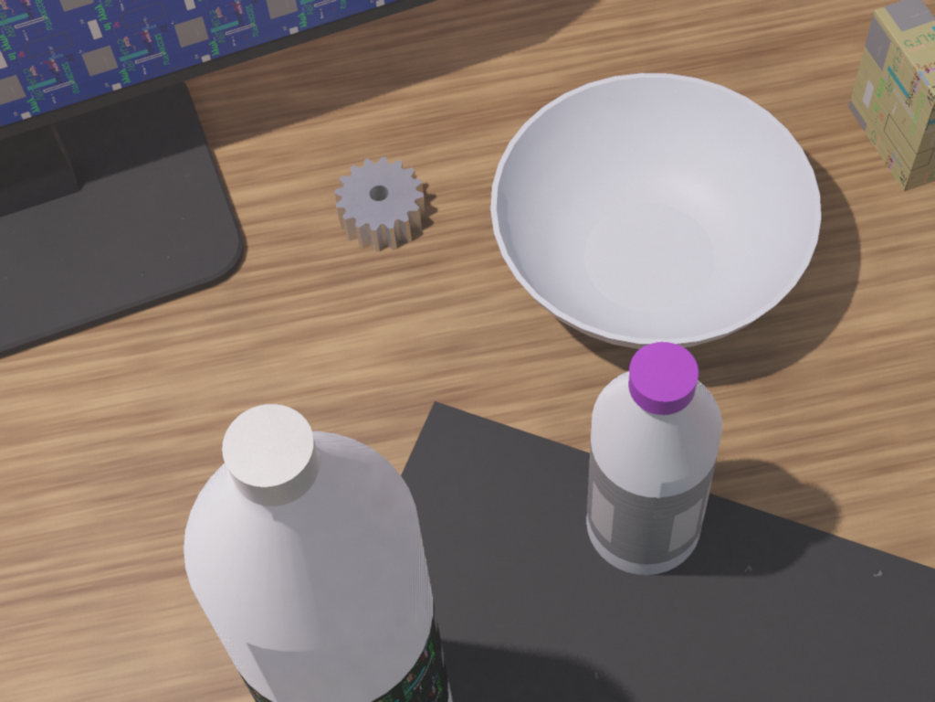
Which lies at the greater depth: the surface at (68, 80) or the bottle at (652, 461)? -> the surface at (68, 80)
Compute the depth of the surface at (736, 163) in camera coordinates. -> approx. 90.0 cm
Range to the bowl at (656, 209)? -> approx. 91.4 cm
